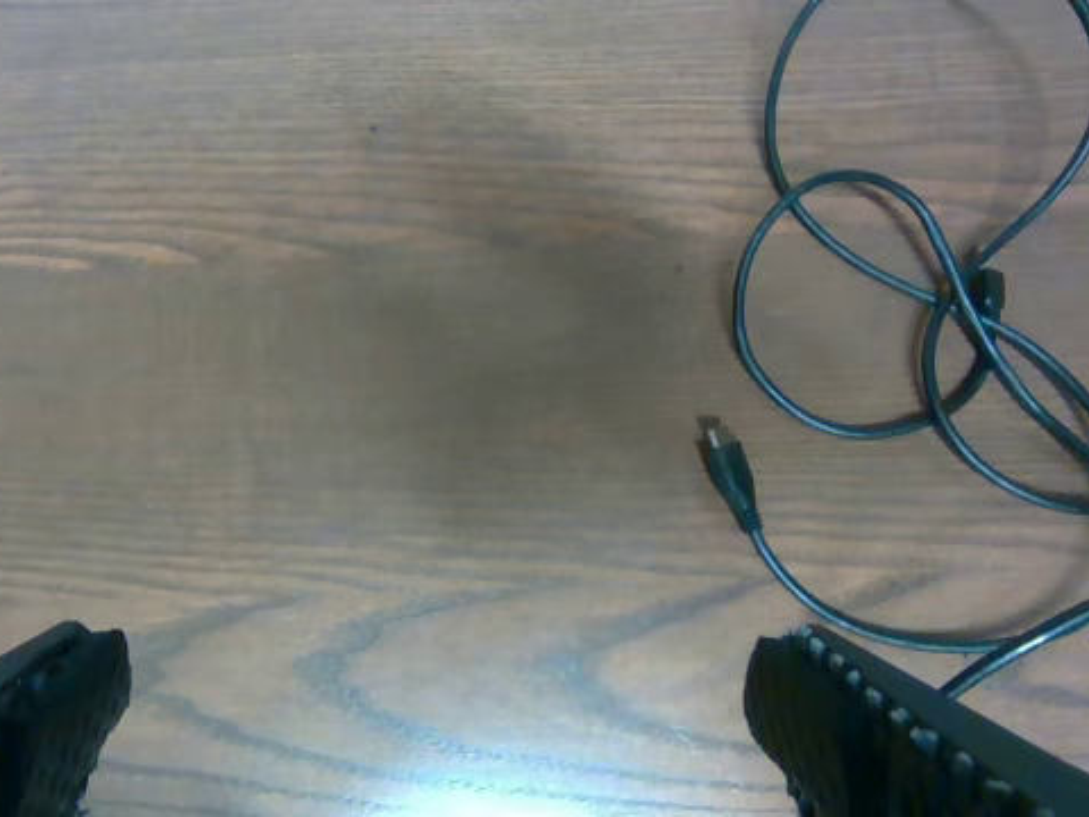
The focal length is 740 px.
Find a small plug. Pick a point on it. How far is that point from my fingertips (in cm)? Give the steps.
Where the fingertips would meet: at (436, 670), depth ≈ 9.5 cm
Small plug: at (727, 464), depth ≈ 35.0 cm
Ahead = object depth - fingertip depth = 35.0 - 9.5 = 25.5 cm
Right of the fingertips ≈ 13.6 cm
Down from the fingertips ≈ -0.8 cm
Straight-line distance = √(ahead² + right² + down²) = √(25.5² + 13.6² + (-0.8)²) = 28.9 cm
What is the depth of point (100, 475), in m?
0.375
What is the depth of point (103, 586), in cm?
35.9
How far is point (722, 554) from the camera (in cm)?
34.5
